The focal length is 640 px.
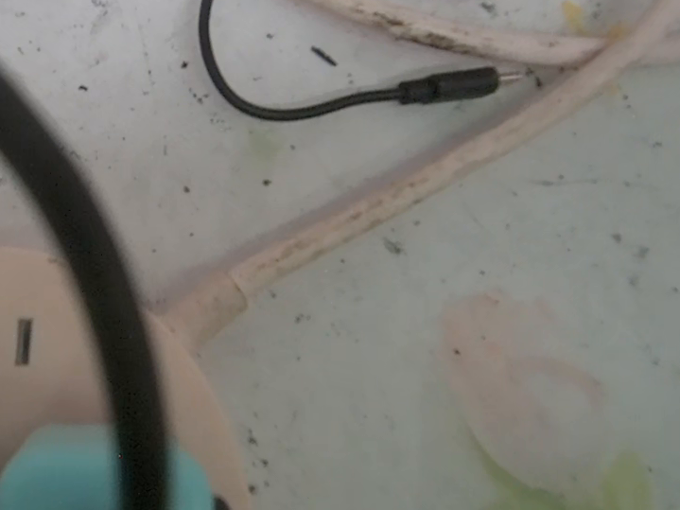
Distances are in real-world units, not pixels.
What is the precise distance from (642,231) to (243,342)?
0.105m

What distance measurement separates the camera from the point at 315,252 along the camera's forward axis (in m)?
0.165

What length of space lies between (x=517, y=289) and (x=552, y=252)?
0.044ft

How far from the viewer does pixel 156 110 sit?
15.7cm

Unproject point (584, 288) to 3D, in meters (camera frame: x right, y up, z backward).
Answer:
(0.054, -0.006, -0.187)

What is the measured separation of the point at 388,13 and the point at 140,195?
8.2cm

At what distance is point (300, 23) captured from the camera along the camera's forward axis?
0.176 metres

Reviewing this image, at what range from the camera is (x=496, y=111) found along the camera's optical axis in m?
0.190

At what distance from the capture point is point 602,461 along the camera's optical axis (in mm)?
180

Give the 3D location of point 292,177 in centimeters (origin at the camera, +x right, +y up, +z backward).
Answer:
(-1.2, 1.8, -16.7)

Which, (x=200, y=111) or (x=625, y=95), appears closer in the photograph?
(x=200, y=111)

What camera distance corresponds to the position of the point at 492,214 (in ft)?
0.601

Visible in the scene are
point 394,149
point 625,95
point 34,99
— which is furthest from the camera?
point 625,95

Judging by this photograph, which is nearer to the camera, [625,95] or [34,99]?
[34,99]

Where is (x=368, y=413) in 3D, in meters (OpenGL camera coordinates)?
(0.004, -0.033, -0.163)

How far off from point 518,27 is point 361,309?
8.8 cm

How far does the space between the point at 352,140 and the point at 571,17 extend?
0.239ft

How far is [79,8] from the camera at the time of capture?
155 mm

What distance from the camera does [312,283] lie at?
16.4 centimetres

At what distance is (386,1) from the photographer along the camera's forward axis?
0.608 ft

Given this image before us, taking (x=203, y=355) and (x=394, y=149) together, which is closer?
(x=203, y=355)

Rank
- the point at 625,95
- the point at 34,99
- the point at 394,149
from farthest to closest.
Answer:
the point at 625,95 → the point at 394,149 → the point at 34,99

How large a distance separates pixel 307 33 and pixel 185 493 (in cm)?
12.7
